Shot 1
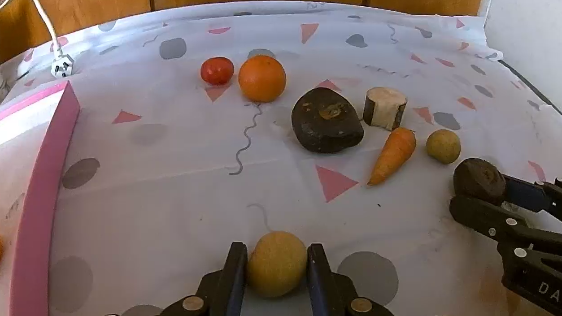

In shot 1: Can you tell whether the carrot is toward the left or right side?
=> right
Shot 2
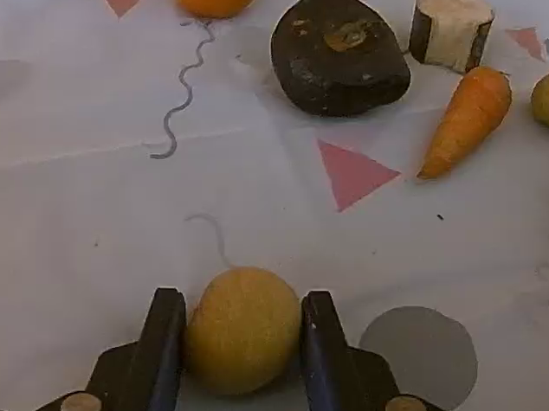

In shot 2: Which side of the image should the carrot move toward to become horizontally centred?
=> left
